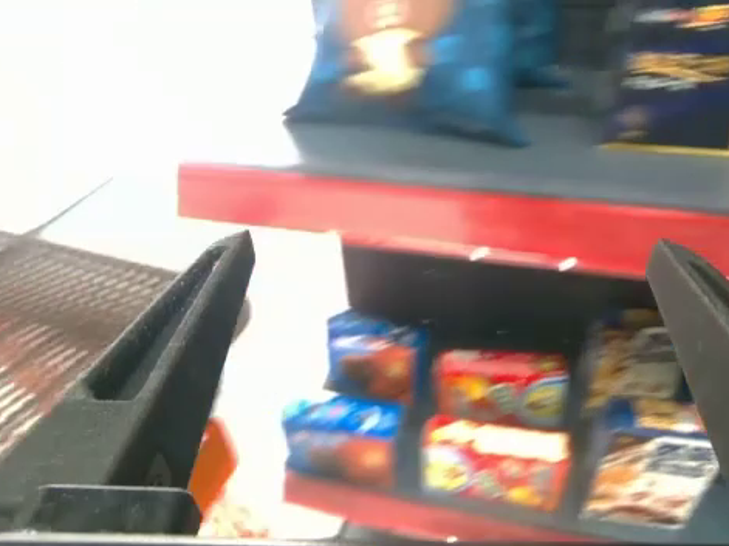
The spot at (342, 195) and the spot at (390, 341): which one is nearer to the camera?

The spot at (342, 195)

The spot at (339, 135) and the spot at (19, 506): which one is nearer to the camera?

The spot at (19, 506)

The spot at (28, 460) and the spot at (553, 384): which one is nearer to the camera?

The spot at (28, 460)

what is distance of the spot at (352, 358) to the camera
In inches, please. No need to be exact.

26 inches

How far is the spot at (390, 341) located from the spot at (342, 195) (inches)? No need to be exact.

13 inches

